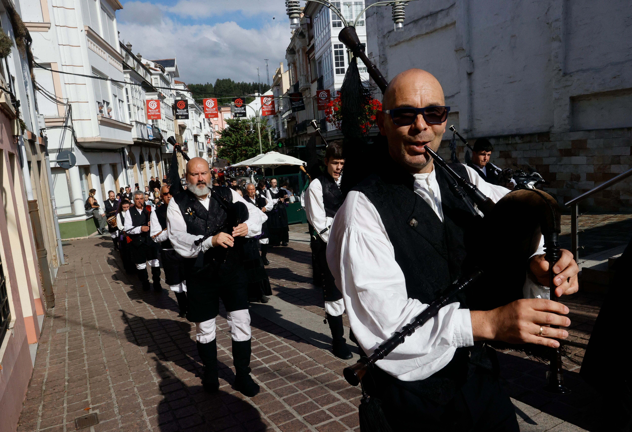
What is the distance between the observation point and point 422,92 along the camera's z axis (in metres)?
1.66

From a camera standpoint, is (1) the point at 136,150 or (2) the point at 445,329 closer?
(2) the point at 445,329

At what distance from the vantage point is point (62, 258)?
42.9 feet

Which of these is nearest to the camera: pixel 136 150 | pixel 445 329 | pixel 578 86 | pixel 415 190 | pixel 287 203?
pixel 445 329

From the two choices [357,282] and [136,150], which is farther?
[136,150]

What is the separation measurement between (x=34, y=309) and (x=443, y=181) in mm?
6878

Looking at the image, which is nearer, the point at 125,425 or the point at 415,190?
the point at 415,190

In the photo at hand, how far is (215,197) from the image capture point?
477cm

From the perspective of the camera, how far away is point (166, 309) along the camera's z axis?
7.71 meters

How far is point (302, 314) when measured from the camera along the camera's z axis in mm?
6562

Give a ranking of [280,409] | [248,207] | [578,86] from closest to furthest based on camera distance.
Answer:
1. [280,409]
2. [248,207]
3. [578,86]

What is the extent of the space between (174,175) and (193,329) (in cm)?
231

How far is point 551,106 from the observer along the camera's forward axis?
13.8 metres

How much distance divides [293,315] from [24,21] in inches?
767

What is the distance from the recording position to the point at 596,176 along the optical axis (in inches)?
497

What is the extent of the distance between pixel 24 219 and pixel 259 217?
5152 mm

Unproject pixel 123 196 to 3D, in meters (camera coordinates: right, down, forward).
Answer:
(-6.76, -0.69, 16.03)

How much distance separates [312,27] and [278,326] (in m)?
40.4

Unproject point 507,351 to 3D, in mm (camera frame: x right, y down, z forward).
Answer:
(1861, 1313, 4434)

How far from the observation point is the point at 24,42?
11625mm

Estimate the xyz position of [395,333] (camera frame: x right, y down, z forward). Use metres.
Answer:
(0.23, 0.34, 1.33)

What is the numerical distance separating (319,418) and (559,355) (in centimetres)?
270

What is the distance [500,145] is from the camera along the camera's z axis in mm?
15445
